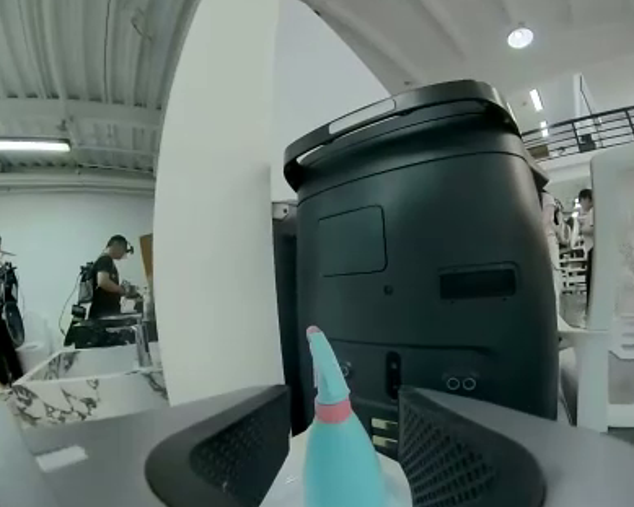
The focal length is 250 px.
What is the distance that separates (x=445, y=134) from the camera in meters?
0.37

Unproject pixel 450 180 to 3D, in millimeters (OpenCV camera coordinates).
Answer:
(217, -124, 361)

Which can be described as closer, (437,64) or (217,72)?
(217,72)

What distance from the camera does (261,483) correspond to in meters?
0.07

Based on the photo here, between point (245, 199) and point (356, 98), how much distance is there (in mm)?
2293

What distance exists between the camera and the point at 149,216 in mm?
3367

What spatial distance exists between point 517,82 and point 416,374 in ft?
20.73

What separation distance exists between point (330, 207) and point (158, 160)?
34.8 cm

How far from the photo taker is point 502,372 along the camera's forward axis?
28.8cm

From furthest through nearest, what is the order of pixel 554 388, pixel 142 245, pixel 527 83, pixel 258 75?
1. pixel 527 83
2. pixel 142 245
3. pixel 258 75
4. pixel 554 388

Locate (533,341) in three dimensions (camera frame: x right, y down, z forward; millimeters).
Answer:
(329, 133, 277)

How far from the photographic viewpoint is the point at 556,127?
338.9cm

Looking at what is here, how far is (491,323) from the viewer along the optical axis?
0.31 metres

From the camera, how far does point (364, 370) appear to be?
0.42 metres

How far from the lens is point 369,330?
16.78 inches

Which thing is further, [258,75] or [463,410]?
[258,75]

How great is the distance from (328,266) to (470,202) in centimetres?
28.9

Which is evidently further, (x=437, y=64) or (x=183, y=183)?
(x=437, y=64)

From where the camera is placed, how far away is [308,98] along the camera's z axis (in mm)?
1853

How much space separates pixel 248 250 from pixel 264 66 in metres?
0.50

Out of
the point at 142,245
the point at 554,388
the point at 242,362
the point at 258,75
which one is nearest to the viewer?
the point at 554,388

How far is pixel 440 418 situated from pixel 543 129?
638.3cm

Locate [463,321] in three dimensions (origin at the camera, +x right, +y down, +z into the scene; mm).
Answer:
(226, 106, 330)
